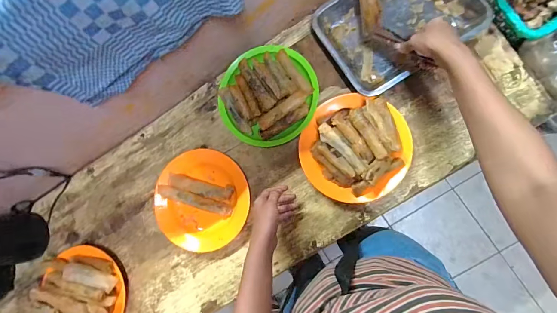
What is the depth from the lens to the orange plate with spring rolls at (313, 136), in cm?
59.5
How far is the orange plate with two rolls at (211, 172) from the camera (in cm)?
65.4
